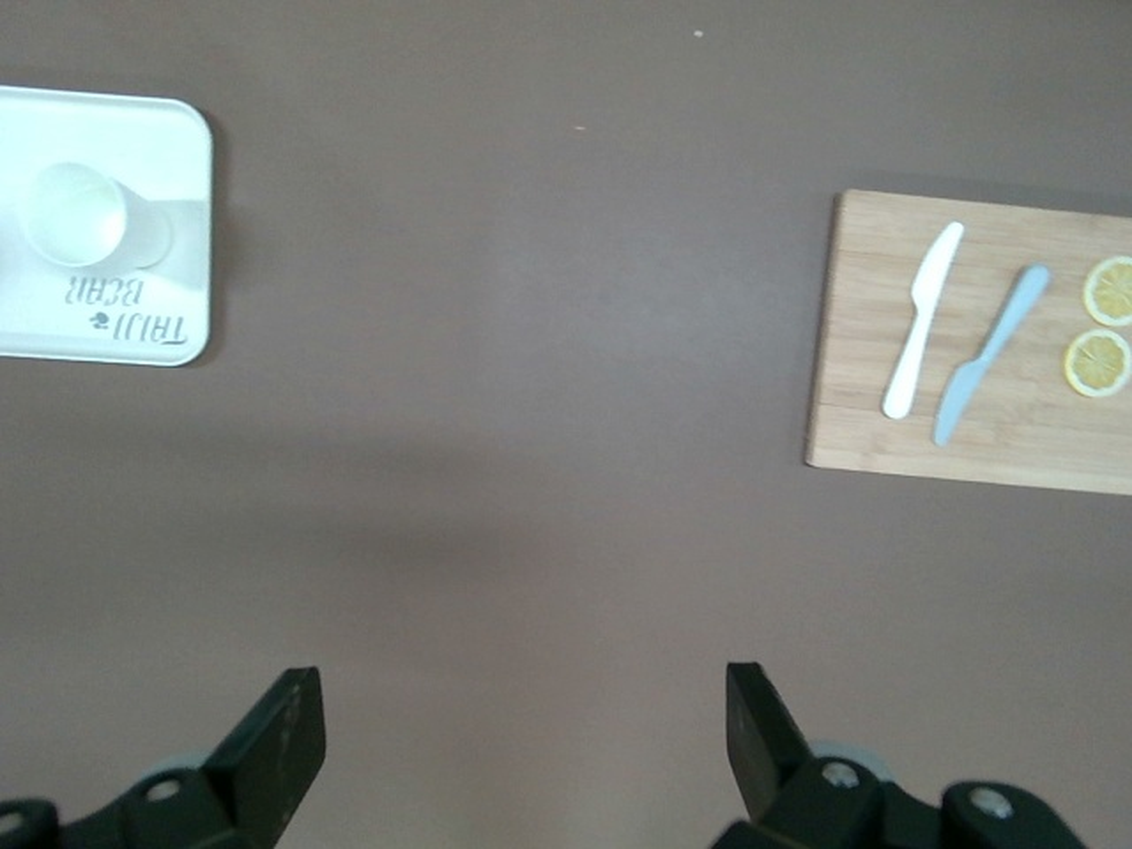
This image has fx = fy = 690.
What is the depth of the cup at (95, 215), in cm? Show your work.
Actual span ~ 7.7 cm
Edge pixels: (94, 265), (97, 171)
Span in the image = sqrt((97 - 94)**2 + (265 - 171)**2) = 94 px
Distance from the camera = focal length * actual span / span in the image = 690 * 7.7 / 94 = 56.5 cm
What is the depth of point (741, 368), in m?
0.603
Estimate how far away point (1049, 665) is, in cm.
63.7
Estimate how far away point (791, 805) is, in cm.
9.8
